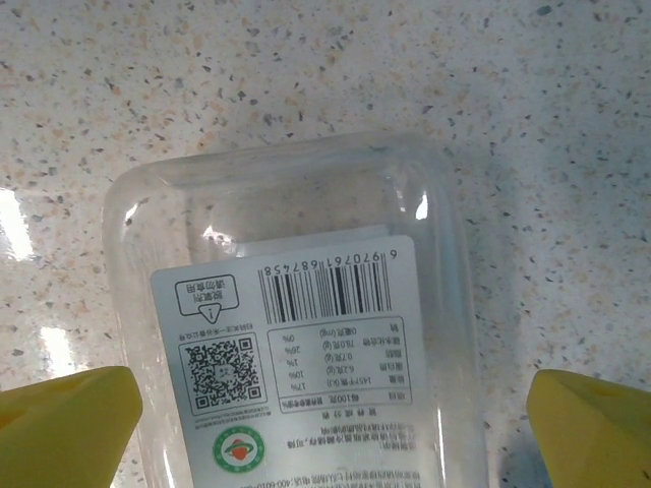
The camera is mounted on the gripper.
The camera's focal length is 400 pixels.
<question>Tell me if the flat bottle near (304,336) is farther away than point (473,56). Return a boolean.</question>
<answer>false</answer>
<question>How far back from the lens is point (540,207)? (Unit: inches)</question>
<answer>Depth: 6.0 in.</answer>
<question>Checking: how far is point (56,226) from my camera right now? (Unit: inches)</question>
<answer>Maybe 5.4 in.</answer>
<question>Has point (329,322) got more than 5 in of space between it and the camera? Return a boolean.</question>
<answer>false</answer>
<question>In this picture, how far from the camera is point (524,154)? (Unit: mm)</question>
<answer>It's roughly 149 mm from the lens.</answer>
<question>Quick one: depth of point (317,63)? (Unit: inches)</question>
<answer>5.5 in from the camera.</answer>
